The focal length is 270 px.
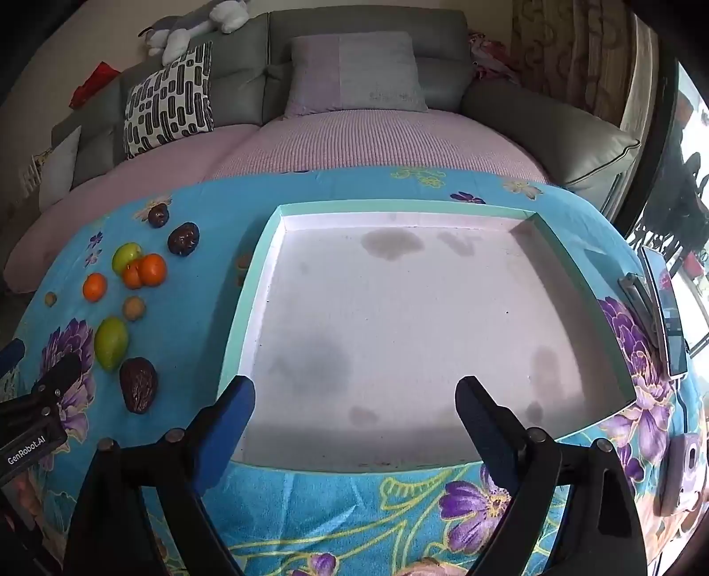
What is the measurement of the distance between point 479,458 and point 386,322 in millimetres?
118

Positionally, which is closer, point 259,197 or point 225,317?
point 225,317

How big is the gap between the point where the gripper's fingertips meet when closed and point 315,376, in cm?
5.6

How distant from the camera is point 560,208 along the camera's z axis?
1.042ft

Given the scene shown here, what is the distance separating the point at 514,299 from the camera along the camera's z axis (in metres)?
0.211

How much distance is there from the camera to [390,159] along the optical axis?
0.417m

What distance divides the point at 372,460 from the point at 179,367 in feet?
0.530

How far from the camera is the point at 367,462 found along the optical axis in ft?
0.467

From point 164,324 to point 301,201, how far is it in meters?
0.215

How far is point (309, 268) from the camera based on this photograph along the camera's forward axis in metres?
0.240

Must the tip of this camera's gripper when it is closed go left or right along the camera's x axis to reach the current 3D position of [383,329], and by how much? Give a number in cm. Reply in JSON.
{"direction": "right", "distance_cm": 2.1}

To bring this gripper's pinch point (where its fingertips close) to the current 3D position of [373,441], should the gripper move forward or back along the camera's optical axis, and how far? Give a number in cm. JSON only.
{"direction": "forward", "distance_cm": 2.1}

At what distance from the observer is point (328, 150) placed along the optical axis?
0.435 meters

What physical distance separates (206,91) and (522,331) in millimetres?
1085

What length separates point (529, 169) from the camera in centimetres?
42.5

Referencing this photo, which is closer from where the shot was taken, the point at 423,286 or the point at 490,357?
the point at 490,357

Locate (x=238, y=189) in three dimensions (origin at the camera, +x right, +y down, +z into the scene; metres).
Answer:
(-0.170, -0.170, 0.352)

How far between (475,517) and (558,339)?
0.516 ft

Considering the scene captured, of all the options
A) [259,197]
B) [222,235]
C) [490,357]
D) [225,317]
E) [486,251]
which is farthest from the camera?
[259,197]

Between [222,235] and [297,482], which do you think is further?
[222,235]

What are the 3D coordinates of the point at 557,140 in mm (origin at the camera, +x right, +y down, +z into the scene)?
(454, -364, 391)

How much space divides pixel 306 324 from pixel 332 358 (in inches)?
1.40

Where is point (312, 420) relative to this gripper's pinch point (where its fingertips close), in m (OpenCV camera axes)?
(-0.027, 0.036, 0.030)

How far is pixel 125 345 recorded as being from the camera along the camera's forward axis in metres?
0.185

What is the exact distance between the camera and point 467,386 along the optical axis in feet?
0.313

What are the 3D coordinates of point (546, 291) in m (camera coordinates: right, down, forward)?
(0.187, -0.012, 0.215)

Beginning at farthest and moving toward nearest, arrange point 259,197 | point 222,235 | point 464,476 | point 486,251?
point 259,197 → point 222,235 → point 486,251 → point 464,476
